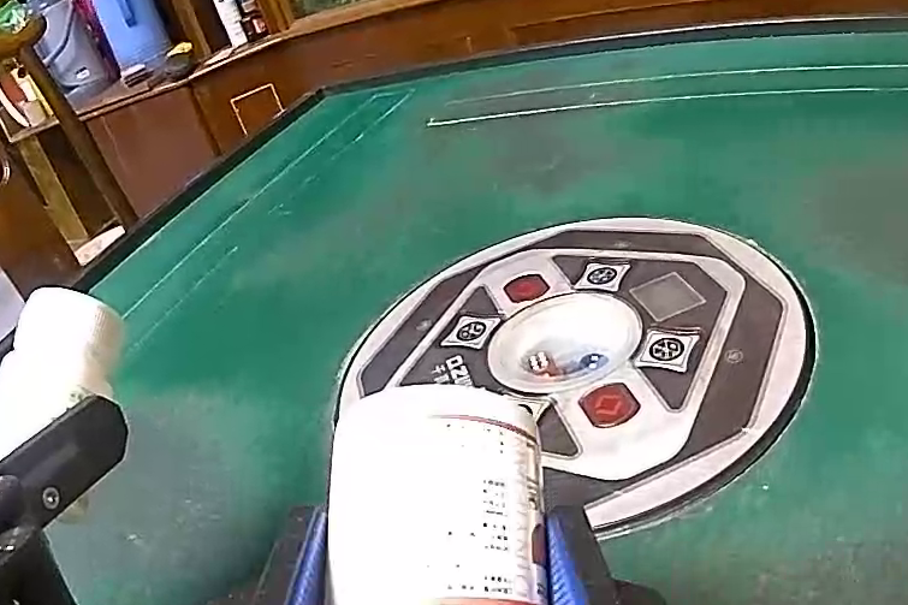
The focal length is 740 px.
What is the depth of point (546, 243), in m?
0.36
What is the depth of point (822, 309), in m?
0.26
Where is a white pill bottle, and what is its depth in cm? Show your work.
Pixel: (437, 544)
Edges: (327, 585), (544, 585)
Size in pixels = 544 - 327 = 217 px
Physical size: about 3.1 cm
Depth = focal length * physical size / size in pixels = 740 * 3.1 / 217 = 10.6 cm
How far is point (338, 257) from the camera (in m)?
0.43
